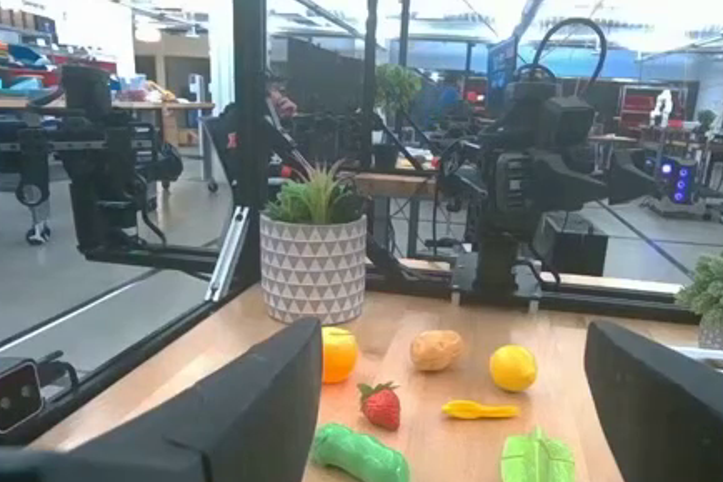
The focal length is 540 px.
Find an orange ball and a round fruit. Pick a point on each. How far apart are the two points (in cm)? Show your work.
Orange ball: at (340, 342), depth: about 51.3 cm
Round fruit: at (513, 369), depth: about 51.0 cm
Offset across the image: about 16.5 cm
Depth offset = 51.3 - 51.0 = 0.3 cm
Total distance = sqrt(offset across the image^2 + depth offset^2) = sqrt(16.5^2 + 0.3^2) = 16.5 cm
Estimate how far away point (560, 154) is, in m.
0.597
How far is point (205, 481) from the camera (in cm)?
5.7
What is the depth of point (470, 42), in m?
4.607
